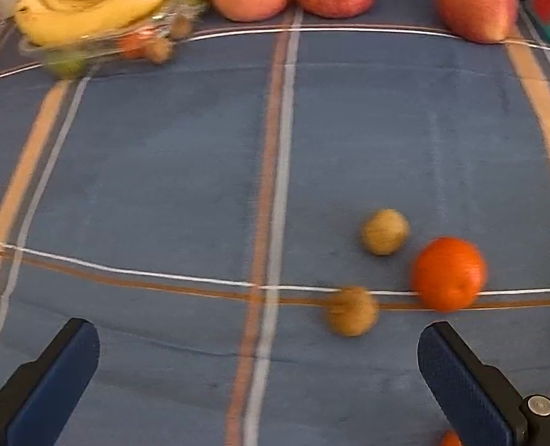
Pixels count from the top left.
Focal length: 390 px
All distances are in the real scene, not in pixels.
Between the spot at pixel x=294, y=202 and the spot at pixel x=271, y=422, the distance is 129 millimetres.
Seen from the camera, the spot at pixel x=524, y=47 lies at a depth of 261 millimetres.
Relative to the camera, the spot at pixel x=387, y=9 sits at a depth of 302 millimetres.
